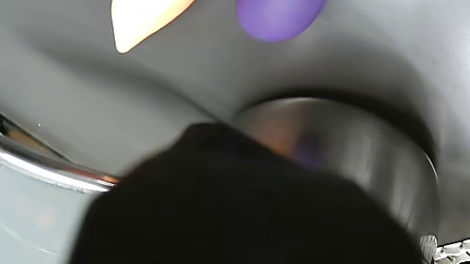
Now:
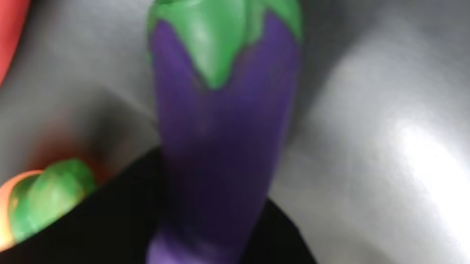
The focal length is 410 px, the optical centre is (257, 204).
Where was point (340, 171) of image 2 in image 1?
out of view
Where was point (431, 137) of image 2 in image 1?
out of view
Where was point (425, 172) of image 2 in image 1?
out of view
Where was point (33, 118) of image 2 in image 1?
out of view
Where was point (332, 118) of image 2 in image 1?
out of view
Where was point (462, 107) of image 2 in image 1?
out of view
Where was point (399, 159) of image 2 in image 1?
out of view
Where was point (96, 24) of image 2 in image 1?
out of view
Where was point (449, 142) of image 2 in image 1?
out of view
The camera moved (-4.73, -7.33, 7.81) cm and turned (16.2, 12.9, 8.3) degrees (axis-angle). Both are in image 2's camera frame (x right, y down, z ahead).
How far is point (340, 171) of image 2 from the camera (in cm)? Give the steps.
Same point in image 1: out of view, so can't triangulate
Depth by eye ≈ 12.6 cm
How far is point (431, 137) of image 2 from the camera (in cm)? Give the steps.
Same point in image 1: out of view, so can't triangulate
Depth by eye ≈ 11.5 cm
